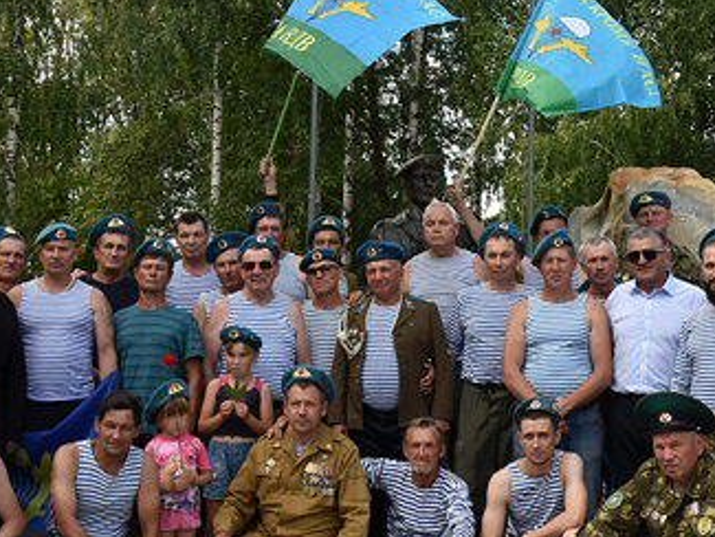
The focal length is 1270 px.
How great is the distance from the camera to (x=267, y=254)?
247 inches

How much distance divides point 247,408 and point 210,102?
15.7m

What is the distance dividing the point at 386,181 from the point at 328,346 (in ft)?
54.2

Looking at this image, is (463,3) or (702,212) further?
(463,3)

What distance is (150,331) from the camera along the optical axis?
6.22m

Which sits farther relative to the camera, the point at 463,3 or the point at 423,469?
the point at 463,3

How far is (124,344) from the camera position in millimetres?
6227

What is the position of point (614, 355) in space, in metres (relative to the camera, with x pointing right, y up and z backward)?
(1.25, -0.42, -6.10)

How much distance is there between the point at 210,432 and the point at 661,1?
49.4 feet

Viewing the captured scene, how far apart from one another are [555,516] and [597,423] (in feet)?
2.00

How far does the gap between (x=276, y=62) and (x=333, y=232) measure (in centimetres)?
1468

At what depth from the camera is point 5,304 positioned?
5.85m

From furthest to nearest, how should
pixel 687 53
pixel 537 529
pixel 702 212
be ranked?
pixel 687 53
pixel 702 212
pixel 537 529

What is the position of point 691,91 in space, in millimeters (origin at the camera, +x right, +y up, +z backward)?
(5041, 2669, -18869)

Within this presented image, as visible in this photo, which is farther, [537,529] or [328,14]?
[328,14]

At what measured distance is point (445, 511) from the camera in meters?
5.82

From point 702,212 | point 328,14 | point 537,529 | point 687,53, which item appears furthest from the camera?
point 687,53

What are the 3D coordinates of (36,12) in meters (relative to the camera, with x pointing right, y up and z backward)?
(-5.18, 4.15, -20.62)

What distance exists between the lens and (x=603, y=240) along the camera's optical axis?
6.43 m

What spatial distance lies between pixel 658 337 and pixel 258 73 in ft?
51.8

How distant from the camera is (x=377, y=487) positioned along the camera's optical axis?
19.7ft

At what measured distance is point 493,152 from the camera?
21.0m

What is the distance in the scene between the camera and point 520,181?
60.7 ft
